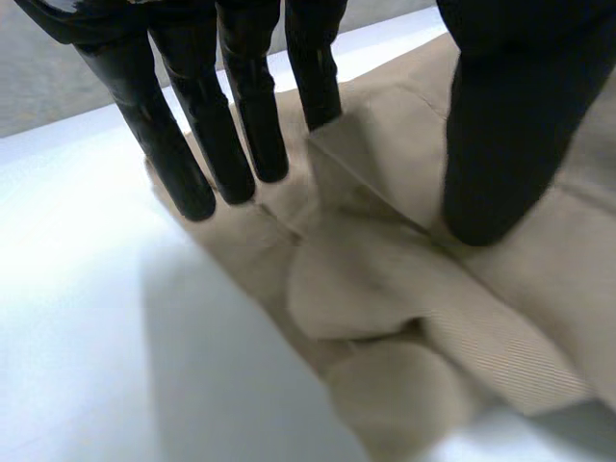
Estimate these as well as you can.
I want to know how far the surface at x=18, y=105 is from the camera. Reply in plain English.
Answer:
Somewhere near 0.515 metres.
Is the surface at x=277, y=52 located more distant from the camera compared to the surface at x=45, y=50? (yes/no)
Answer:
yes
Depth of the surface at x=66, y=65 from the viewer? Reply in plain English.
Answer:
Close to 0.516 metres.
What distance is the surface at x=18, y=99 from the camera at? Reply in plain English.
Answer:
0.513 metres.
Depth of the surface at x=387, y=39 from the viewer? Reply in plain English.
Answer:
0.512 metres, roughly.
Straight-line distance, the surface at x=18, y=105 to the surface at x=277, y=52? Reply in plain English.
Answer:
About 0.379 metres apart.
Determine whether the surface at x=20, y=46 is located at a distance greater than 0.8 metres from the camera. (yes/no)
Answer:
no
